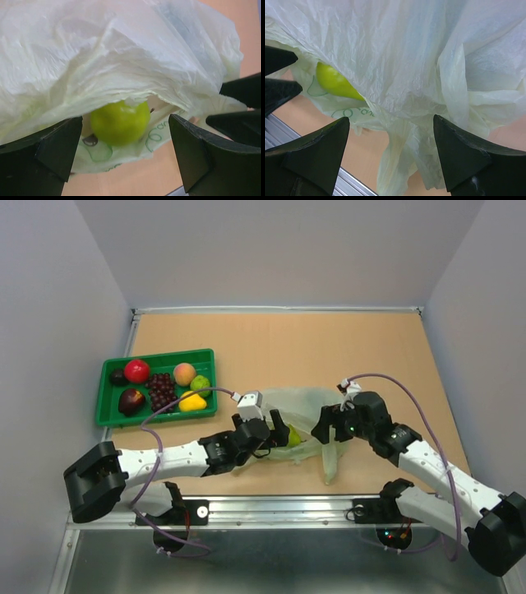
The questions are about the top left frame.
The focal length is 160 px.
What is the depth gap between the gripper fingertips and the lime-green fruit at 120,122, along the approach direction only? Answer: 1.1 cm.
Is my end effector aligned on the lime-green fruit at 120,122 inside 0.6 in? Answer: No.
